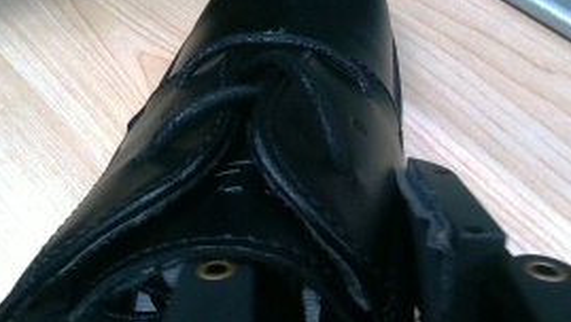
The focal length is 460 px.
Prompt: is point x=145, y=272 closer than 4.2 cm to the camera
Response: nope

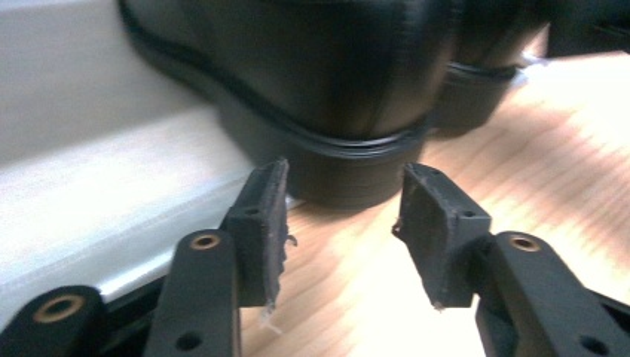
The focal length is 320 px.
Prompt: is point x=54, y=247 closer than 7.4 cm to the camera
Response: nope

